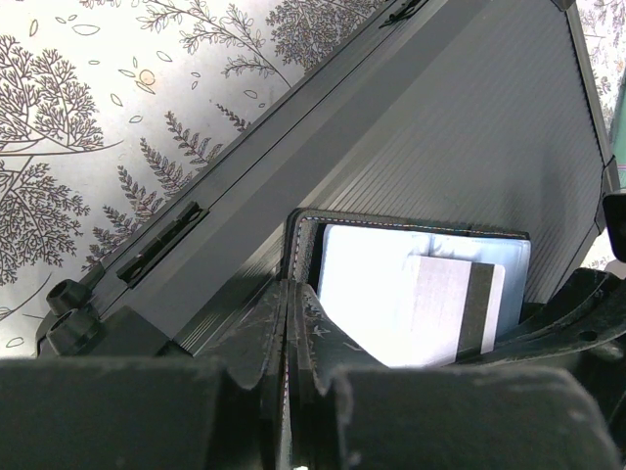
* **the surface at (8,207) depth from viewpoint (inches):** 7
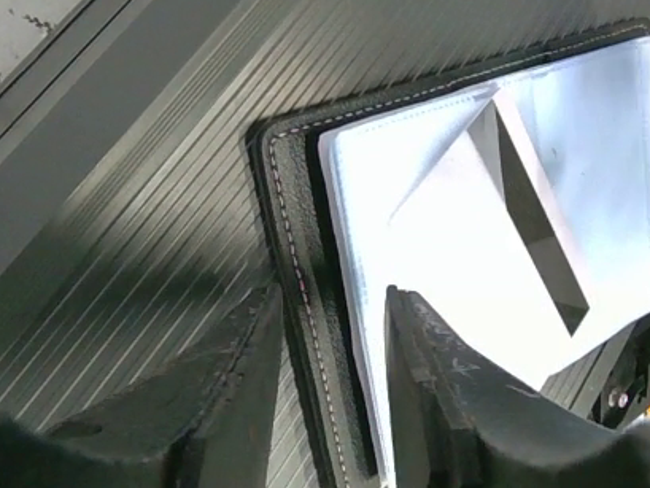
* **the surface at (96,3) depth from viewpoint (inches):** 8
